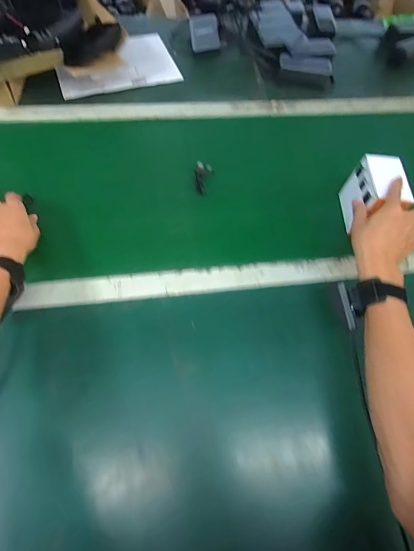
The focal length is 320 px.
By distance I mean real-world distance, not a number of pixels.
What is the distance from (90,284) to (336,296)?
37.8cm

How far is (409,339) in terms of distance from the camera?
16.16 inches

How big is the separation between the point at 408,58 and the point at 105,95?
800mm

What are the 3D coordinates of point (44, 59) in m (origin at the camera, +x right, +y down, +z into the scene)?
(-0.327, -0.435, 0.593)

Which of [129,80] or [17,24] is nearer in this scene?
[17,24]

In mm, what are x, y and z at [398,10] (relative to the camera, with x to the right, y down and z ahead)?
(1018, -1416, 1561)

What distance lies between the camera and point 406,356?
0.40 meters

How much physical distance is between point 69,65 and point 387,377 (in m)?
0.78

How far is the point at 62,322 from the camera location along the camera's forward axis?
48.9cm

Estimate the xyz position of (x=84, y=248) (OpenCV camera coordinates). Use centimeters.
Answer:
(-22.2, -5.2, 57.3)

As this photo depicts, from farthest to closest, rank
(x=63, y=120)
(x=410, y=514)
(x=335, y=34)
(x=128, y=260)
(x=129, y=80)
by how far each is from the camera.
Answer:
(x=335, y=34) → (x=129, y=80) → (x=63, y=120) → (x=128, y=260) → (x=410, y=514)

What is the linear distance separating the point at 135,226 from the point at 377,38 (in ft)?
3.16

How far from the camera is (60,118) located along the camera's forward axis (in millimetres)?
664

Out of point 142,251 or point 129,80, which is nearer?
point 142,251

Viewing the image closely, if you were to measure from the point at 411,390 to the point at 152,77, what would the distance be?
0.81 meters

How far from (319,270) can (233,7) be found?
5.070 ft

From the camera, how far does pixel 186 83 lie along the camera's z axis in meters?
0.75

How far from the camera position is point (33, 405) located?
45.8 cm

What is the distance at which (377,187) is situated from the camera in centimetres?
51.6

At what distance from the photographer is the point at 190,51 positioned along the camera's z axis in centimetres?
78.6

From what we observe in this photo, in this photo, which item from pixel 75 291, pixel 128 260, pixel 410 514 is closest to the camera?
pixel 410 514

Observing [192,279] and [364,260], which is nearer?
[364,260]

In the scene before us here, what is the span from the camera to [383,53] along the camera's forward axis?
0.86 m
